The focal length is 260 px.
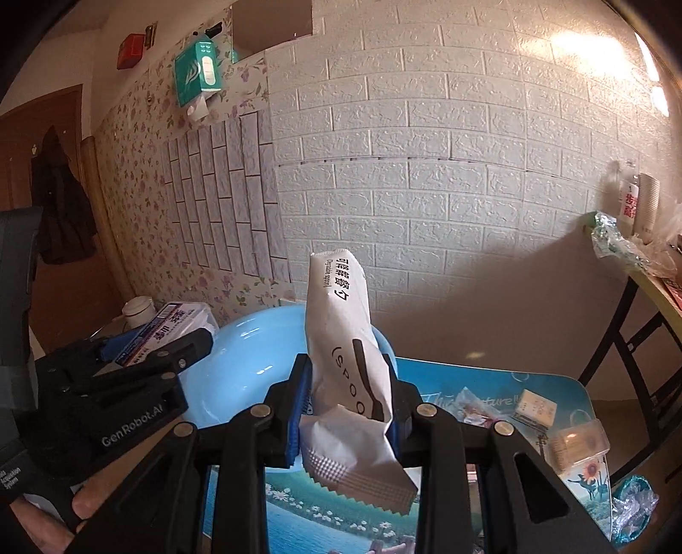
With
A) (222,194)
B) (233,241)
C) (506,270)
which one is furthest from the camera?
(233,241)

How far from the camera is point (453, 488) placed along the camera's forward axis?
0.044m

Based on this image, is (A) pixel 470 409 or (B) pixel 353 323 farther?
(A) pixel 470 409

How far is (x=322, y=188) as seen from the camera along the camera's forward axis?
2.257ft

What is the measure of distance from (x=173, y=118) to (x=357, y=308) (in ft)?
3.845

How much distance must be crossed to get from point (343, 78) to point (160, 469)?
75.2 cm

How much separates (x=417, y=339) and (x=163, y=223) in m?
1.264

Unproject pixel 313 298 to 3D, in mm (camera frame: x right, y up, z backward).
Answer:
(-14, -3, -132)

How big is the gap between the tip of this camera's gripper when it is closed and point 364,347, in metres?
0.036

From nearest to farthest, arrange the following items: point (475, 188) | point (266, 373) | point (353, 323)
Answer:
point (353, 323) → point (266, 373) → point (475, 188)

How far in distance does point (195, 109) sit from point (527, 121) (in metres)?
0.937

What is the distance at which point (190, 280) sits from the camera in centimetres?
116.1

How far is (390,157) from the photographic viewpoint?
0.579m

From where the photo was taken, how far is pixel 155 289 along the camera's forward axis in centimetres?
140.2

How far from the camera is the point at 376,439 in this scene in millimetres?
69

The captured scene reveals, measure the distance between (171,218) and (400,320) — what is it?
3.609 ft

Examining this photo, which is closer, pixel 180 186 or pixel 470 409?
pixel 470 409

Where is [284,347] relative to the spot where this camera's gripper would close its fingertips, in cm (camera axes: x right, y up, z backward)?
(-8.8, -4.8, -25.8)

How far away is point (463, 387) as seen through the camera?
1.117 ft

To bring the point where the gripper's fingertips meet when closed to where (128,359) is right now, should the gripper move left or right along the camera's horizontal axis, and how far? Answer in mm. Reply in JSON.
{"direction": "left", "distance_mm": 140}

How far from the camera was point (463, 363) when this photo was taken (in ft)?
2.609

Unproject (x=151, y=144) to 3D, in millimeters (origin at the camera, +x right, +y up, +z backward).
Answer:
(-891, 699, -830)

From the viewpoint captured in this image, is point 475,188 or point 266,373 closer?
point 266,373

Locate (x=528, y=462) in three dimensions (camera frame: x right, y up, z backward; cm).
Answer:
(5.2, -4.7, -4.7)

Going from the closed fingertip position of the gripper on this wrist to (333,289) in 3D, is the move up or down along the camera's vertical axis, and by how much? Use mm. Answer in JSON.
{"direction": "up", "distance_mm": 38}

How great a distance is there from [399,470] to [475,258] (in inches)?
26.30

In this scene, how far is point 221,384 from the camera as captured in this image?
0.315m
